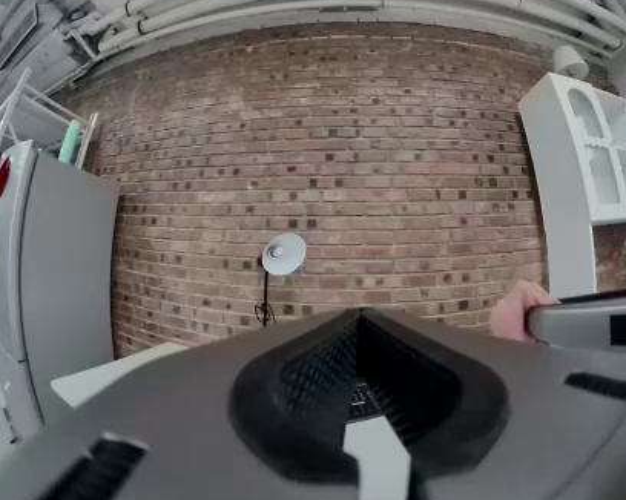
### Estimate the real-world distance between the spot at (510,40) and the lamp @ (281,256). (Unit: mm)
roughly 1946 mm

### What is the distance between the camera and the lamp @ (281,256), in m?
roughly 0.811 m

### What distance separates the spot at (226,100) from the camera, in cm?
roughly 104.9 cm

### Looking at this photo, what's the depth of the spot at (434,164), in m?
roughly 0.884 m

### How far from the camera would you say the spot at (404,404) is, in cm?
roughly 8.2 cm

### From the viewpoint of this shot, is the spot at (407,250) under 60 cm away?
no

